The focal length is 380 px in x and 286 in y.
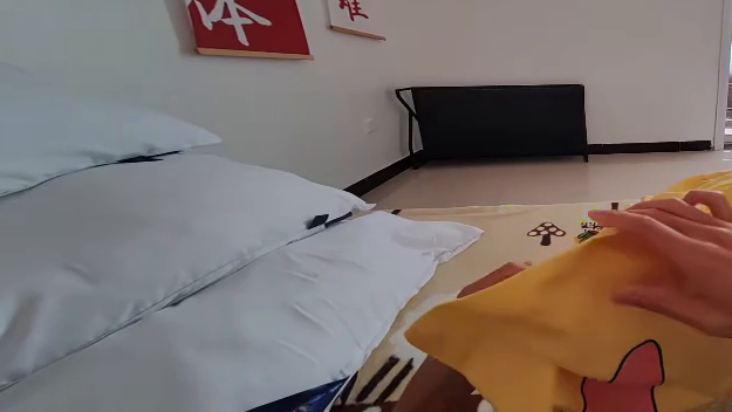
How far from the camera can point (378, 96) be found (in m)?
2.37

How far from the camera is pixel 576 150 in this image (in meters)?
2.23

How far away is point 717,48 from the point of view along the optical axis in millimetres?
1616

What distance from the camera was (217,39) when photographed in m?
1.60

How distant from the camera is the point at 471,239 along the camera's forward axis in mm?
914

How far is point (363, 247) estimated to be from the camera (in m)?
0.79

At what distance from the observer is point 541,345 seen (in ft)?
0.75
